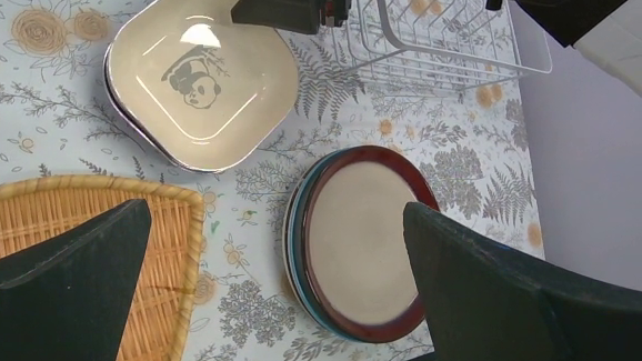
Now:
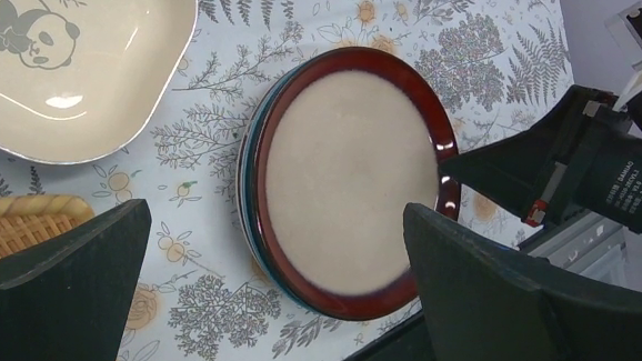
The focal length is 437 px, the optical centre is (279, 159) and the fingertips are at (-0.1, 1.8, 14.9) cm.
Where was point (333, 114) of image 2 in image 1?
[358, 188]
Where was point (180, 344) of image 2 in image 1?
[222, 327]
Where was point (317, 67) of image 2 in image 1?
[351, 152]
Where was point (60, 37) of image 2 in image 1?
[209, 91]
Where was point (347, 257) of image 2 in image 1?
[355, 293]
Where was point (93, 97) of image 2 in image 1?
[216, 131]
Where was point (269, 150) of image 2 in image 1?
[312, 200]
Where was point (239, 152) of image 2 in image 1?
[289, 199]
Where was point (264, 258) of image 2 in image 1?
[299, 276]
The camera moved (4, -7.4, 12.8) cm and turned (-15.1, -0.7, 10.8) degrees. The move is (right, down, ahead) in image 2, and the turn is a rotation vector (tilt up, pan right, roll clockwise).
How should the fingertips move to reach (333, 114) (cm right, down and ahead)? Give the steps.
In image 1: (358, 188)
Lens distortion: small
Corrected for the turn = (358, 188) rotated by (15.1, 0.7, -10.8) degrees = (358, 56)
Shift in y = 56 - 114 = -58 px
Pixels from centre = 56 - 159 = -103 px
Depth = (focal length * move down - pixels from centre * move ahead) / shift = (437 * (-7.4) - (-103) * 12.8) / (-58) = (-3233.8 - (-1318.4)) / (-58) = -1915.4 / (-58) = 33.0 cm
Right of the camera = (x - centre x) * depth / focal length = (333 - 279) * 33.0 / 437 = 4.1 cm
Down from the camera = (y - centre y) * depth / focal length = (114 - 159) * 33.0 / 437 = -3.4 cm
Offset = (right, down, depth) - fingertips = (4.1, -3.4, 33.0) - (-0.1, 1.8, 14.9) = (4.2, -5.2, 18.1) cm
Between the fingers? no
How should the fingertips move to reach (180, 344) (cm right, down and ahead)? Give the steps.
In image 1: (222, 327)
Lens distortion: small
Corrected for the turn = (222, 327) rotated by (15.1, 0.7, -10.8) degrees = (251, 211)
Shift in y = 211 - 344 = -133 px
Pixels from centre = 211 - 159 = 52 px
Depth = (focal length * move down - pixels from centre * move ahead) / shift = (437 * (-7.4) - 52 * 12.8) / (-133) = (-3233.8 - 665.6) / (-133) = -3899.4 / (-133) = 29.3 cm
Right of the camera = (x - centre x) * depth / focal length = (180 - 279) * 29.3 / 437 = -6.6 cm
Down from the camera = (y - centre y) * depth / focal length = (344 - 159) * 29.3 / 437 = 12.4 cm
Offset = (right, down, depth) - fingertips = (-6.6, 12.4, 29.3) - (-0.1, 1.8, 14.9) = (-6.5, 10.6, 14.4) cm
Between the fingers? no
